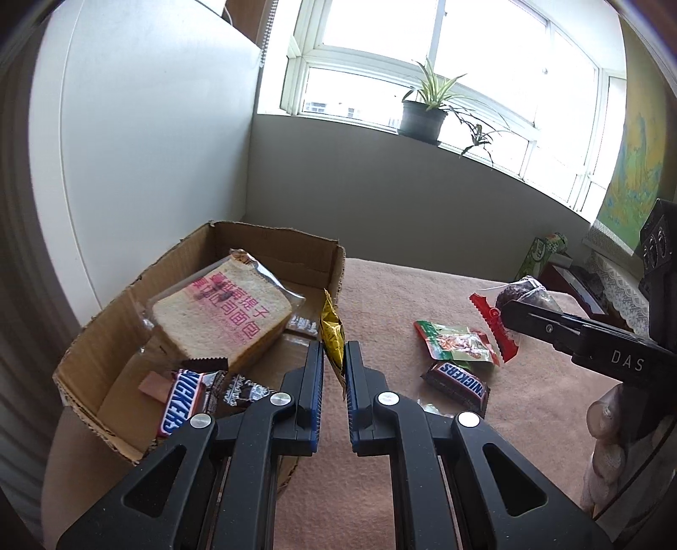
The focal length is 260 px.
Prompt: Would the Snickers at (180, 402) be farther from the viewpoint than point (132, 141)? Format: JSON
Response: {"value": false}

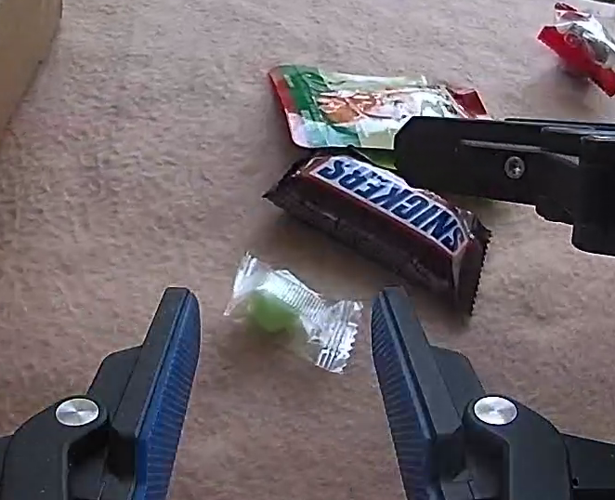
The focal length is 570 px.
Prompt: Would the small green candy at (288, 313) be farther from the viewpoint than point (36, 33)? Format: JSON
Response: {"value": false}

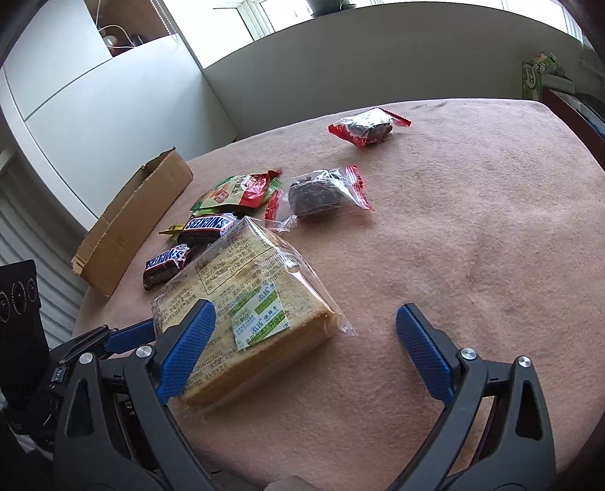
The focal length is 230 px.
Prompt: Would point (427, 105) be farther from the viewpoint than the wrapped sponge cake at (246, 309)? Format: JSON
Response: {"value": true}

